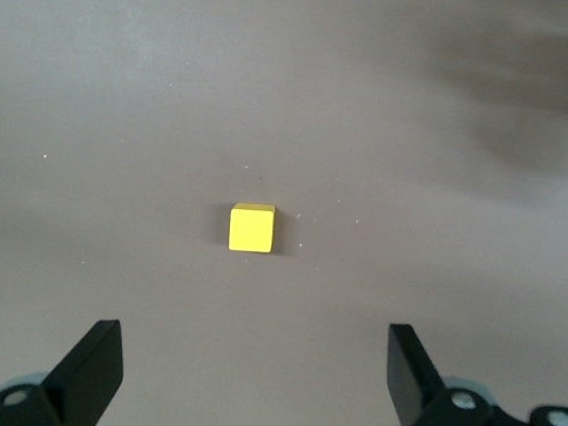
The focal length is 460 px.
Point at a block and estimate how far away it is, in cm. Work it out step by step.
Pixel: (250, 228)
Edges: (250, 251), (253, 204)
Size in the image = √((253 - 250)² + (251 - 204)²) = 47 px
Actual size ≈ 5.5 cm
Distance = focal length · actual size / size in the image = 460 · 5.5 / 47 = 53.8 cm
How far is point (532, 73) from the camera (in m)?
0.550
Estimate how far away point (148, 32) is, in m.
0.569
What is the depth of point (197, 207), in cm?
58.4
